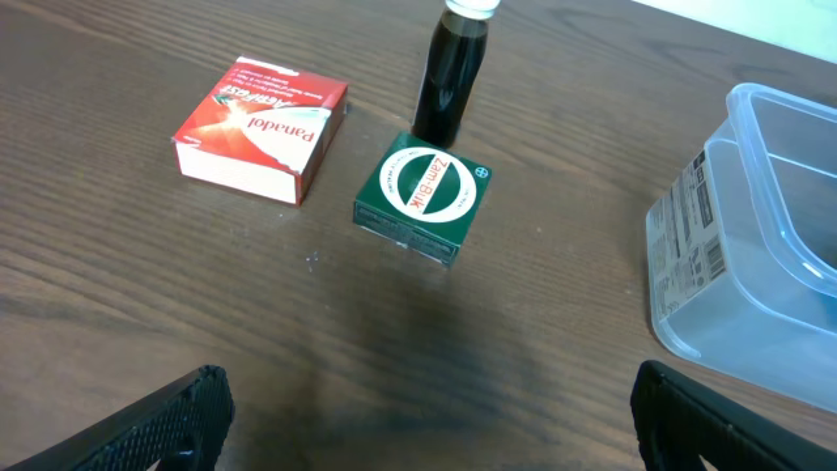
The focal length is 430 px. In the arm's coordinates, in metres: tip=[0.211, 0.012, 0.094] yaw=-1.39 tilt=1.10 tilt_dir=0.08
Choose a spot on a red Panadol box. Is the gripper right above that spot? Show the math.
Red Panadol box: at (254, 136)
Where the gripper would land: (368, 460)
Error right in the picture ≈ -0.079 m
Error up in the picture ≈ 0.153 m
Picture right, in the arm's axes = (cos(yaw), sin(yaw)) = (cos(-1.39), sin(-1.39)) = (0.180, -0.984)
Picture up, in the arm's axes = (-sin(yaw), cos(yaw)) = (0.984, 0.180)
Move = error right × picture right + error up × picture up = -0.079 × (0.180, -0.984) + 0.153 × (0.984, 0.180) = (0.136, 0.105) m
Target = tip + move = (0.211, 0.012) + (0.136, 0.105) = (0.347, 0.117) m
Length of the move = √(0.136² + 0.105²) = 0.172 m
Lined up (within 0.02 m)? 0.172 ≥ 0.02, so no
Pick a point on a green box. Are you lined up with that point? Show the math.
Green box: at (416, 202)
Where the gripper would land: (368, 460)
Error right in the picture ≈ 0.014 m
Error up in the picture ≈ 0.125 m
Picture right, in the arm's axes = (cos(yaw), sin(yaw)) = (cos(-1.39), sin(-1.39)) = (0.180, -0.984)
Picture up, in the arm's axes = (-sin(yaw), cos(yaw)) = (0.984, 0.180)
Move = error right × picture right + error up × picture up = 0.014 × (0.180, -0.984) + 0.125 × (0.984, 0.180) = (0.126, 0.009) m
Target = tip + move = (0.211, 0.012) + (0.126, 0.009) = (0.337, 0.021) m
Length of the move = √(0.126² + 0.009²) = 0.126 m
Lined up (within 0.02 m)? 0.126 ≥ 0.02, so no
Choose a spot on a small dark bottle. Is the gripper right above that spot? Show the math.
Small dark bottle: at (461, 37)
Where the gripper would land: (368, 460)
Error right in the picture ≈ 0.026 m
Error up in the picture ≈ 0.198 m
Picture right, in the arm's axes = (cos(yaw), sin(yaw)) = (cos(-1.39), sin(-1.39)) = (0.180, -0.984)
Picture up, in the arm's axes = (-sin(yaw), cos(yaw)) = (0.984, 0.180)
Move = error right × picture right + error up × picture up = 0.026 × (0.180, -0.984) + 0.198 × (0.984, 0.180) = (0.200, 0.010) m
Target = tip + move = (0.211, 0.012) + (0.200, 0.010) = (0.411, 0.022) m
Length of the move = √(0.200² + 0.010²) = 0.200 m
Lined up (within 0.02 m)? 0.200 ≥ 0.02, so no
